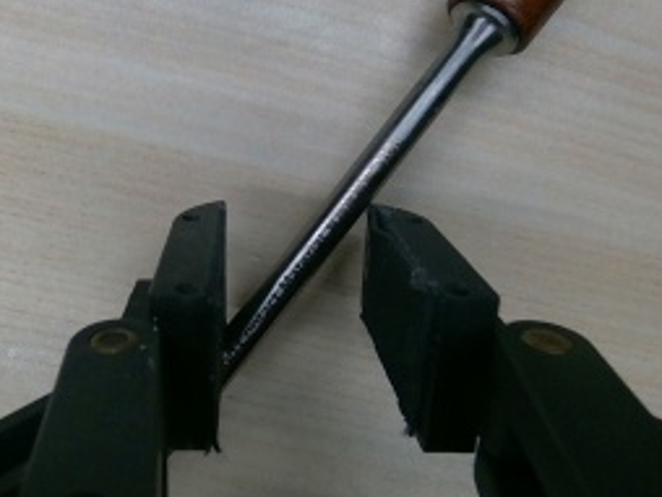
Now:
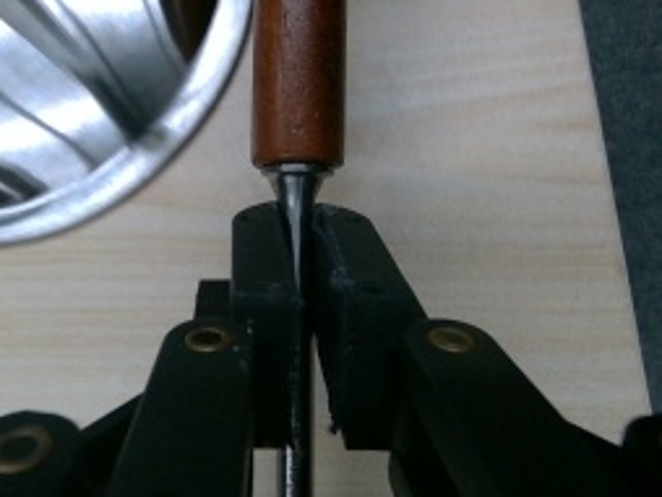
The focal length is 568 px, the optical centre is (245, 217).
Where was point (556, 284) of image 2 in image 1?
out of view
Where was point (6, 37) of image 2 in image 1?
out of view
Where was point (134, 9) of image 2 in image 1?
out of view
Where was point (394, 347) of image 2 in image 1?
on the gripper
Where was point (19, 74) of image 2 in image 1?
out of view
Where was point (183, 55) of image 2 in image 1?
out of view
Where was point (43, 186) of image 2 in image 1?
out of view
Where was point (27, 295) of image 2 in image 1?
[211, 7]
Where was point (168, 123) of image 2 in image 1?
out of view
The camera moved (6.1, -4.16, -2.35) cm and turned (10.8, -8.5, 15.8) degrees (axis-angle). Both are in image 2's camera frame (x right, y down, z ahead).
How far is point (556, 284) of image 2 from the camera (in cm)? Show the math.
In image 1: out of view, so can't triangulate
Depth by eye ≈ 13.2 cm
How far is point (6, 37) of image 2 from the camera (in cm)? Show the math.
In image 1: out of view, so can't triangulate
Depth by eye ≈ 16.5 cm
